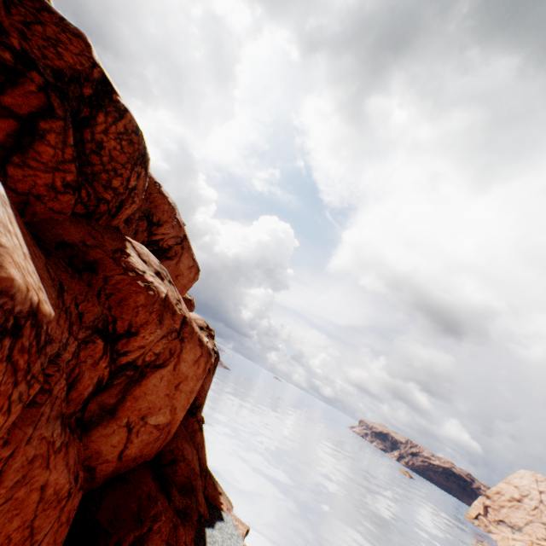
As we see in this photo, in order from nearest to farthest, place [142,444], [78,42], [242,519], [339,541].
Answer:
[78,42]
[142,444]
[242,519]
[339,541]

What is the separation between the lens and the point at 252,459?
4625 cm

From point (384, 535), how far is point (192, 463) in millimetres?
43499

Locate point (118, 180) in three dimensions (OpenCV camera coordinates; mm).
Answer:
(-8202, -4903, 14461)

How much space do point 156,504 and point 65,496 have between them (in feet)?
27.5

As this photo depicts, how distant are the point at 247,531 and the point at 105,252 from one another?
30079 mm

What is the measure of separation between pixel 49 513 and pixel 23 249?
9814 millimetres

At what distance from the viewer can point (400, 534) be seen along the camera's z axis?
4931 centimetres

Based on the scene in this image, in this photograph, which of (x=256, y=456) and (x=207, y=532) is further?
(x=256, y=456)

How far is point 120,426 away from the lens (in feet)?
53.7

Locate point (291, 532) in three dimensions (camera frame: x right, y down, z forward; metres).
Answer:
(2.09, 29.62, 31.12)

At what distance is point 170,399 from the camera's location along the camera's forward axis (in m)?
19.6

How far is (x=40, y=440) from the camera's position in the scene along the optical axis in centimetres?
848

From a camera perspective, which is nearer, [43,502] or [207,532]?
[43,502]

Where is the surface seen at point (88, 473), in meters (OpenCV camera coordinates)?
(-10.51, 11.39, 15.54)

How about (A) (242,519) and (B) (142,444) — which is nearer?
(B) (142,444)

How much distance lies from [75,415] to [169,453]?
38.4 feet

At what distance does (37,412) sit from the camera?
27.6ft

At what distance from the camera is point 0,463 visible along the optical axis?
7.10 meters

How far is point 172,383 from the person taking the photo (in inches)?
771

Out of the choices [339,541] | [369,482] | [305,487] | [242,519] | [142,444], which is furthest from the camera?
[369,482]

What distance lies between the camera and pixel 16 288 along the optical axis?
4.56m

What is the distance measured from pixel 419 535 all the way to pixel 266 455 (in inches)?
1389
